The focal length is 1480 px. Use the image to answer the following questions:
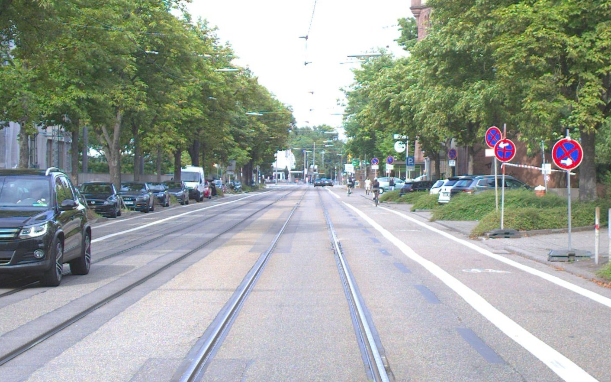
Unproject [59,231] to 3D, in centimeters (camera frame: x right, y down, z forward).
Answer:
(-345, 57, 2080)

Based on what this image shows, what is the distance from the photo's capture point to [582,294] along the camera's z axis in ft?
66.9

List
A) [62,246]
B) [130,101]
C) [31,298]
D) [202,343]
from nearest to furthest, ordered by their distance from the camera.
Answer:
[202,343] < [31,298] < [62,246] < [130,101]

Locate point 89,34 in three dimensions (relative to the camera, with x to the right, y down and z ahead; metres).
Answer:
(-6.66, -4.79, 45.79)

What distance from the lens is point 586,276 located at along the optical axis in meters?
24.5

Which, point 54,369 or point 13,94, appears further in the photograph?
point 13,94

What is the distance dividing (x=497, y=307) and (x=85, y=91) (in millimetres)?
37660

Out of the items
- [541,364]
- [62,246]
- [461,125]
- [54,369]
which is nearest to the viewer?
[54,369]

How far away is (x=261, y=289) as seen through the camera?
2025 centimetres

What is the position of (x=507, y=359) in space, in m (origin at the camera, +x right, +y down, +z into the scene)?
(1.69, 1.40, 12.45)

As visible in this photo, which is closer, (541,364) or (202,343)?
(541,364)

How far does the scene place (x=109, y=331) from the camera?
14.6 m

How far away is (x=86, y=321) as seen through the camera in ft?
51.9

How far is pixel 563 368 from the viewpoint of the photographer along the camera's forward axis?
12.0m

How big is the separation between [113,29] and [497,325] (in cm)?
3148

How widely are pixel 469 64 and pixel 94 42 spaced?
94.6ft

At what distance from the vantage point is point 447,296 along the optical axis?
19121 mm

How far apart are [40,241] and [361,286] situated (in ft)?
15.1

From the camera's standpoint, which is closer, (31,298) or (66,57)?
(31,298)

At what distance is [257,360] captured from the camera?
40.3ft

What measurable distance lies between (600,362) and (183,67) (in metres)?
64.5

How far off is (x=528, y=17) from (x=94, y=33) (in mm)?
13672

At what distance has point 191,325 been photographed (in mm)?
15145
